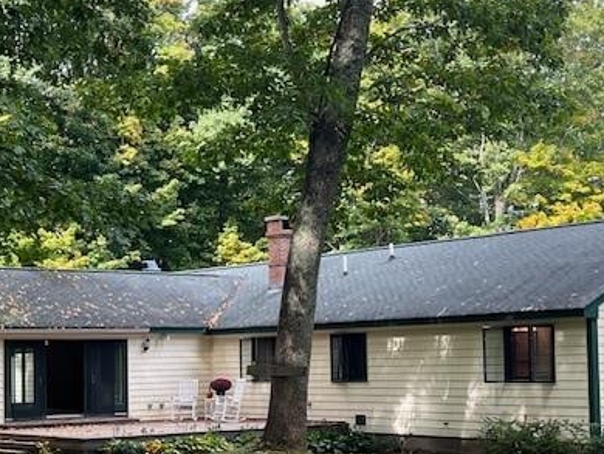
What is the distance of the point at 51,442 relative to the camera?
18.1 m

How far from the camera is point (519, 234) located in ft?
71.6

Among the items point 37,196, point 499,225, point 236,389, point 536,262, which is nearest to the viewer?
point 37,196

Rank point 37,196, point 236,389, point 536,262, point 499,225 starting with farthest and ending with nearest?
point 499,225 → point 236,389 → point 536,262 → point 37,196

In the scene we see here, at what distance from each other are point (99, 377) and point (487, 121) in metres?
10.5

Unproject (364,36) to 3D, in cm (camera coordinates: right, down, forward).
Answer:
(90, -273, 1561)

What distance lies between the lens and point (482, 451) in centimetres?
1807

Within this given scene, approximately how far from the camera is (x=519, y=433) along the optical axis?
1701cm

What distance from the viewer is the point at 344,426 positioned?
67.5ft

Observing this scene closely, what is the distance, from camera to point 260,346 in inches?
902

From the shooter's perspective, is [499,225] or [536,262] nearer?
[536,262]

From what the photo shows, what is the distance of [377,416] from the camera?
2025cm

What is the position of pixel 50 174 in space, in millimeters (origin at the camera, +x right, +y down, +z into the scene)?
(-3202, -668, 13668)

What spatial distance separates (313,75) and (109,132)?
19.1 metres

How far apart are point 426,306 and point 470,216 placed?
73.6ft

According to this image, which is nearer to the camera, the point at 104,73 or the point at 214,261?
the point at 104,73

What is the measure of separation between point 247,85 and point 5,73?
57.9 ft

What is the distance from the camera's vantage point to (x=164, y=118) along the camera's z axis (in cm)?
1627

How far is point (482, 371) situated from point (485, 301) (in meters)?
1.21

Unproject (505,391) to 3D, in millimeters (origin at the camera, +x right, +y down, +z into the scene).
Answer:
(3447, 2778, 18100)

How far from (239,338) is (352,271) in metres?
2.90

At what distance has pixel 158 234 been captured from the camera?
127 ft
